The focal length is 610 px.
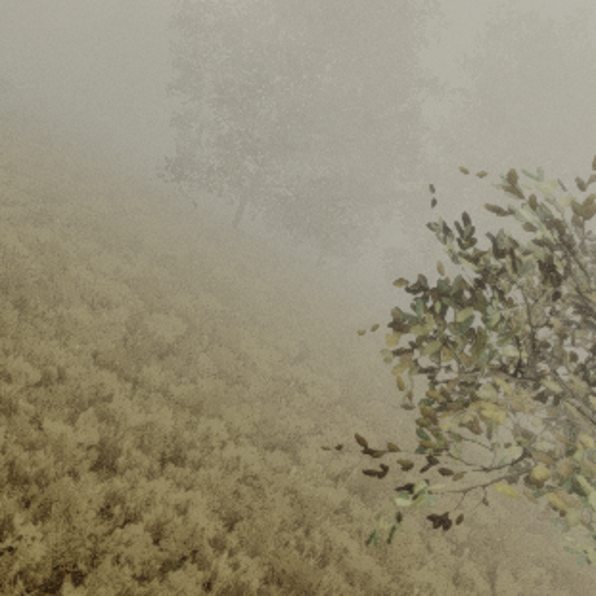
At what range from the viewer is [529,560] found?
35.5 ft

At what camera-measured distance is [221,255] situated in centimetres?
2445

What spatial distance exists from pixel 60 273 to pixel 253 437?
518 cm

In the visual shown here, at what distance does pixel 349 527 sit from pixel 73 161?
25.6 metres

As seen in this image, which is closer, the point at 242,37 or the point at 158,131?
the point at 242,37

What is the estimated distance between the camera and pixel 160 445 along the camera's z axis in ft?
26.2

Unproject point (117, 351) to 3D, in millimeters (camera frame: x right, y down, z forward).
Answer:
(-2978, 886, 9964)

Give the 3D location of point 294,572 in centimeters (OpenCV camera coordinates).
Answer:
(-5, 308, 685)

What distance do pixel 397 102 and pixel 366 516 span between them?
26.6m

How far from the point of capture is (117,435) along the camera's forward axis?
24.8 feet

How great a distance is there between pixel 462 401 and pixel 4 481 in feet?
15.2

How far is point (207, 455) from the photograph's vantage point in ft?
27.5

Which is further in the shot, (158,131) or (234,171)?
(158,131)

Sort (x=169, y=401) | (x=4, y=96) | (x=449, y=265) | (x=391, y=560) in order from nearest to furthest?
(x=391, y=560) < (x=169, y=401) < (x=449, y=265) < (x=4, y=96)

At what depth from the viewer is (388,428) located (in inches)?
538

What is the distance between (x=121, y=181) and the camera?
30.9m

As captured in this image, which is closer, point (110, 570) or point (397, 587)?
point (110, 570)

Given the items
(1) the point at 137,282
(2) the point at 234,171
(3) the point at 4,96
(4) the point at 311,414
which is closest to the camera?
(4) the point at 311,414

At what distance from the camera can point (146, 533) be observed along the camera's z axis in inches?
243

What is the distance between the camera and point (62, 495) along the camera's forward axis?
5.65m

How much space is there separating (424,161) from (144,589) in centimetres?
3447
